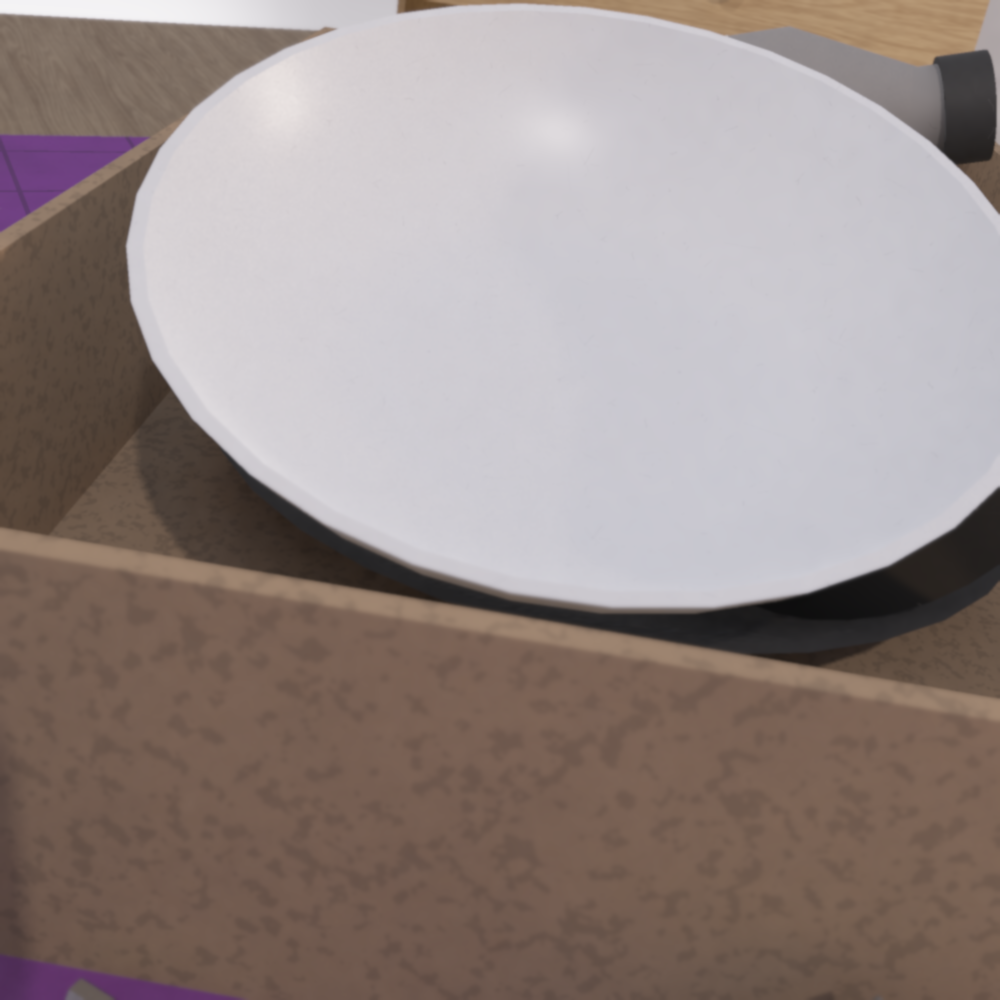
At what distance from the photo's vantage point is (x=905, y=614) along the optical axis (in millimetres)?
256

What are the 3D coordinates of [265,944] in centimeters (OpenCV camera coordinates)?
(-3.4, 6.5, 17.9)

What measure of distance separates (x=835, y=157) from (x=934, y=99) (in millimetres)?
64

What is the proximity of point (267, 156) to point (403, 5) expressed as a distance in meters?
1.366

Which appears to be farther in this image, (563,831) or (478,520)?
(478,520)

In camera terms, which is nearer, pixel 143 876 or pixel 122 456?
pixel 143 876

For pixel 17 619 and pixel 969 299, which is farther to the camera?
pixel 969 299

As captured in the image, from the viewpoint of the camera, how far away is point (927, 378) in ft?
0.830

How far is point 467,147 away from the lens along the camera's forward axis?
0.299 m

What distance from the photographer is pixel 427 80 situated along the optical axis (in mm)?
295

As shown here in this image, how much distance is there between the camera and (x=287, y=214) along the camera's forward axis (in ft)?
0.893

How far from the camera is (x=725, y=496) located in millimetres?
249

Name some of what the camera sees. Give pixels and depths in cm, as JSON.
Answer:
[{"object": "bowl", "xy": [578, 306], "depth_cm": 28.3}]

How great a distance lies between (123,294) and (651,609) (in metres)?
0.175

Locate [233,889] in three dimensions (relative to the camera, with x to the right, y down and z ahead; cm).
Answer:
(-3.8, 5.6, 17.4)

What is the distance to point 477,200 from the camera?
29.8 cm

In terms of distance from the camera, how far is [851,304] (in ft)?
0.908

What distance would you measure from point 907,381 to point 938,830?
125 mm
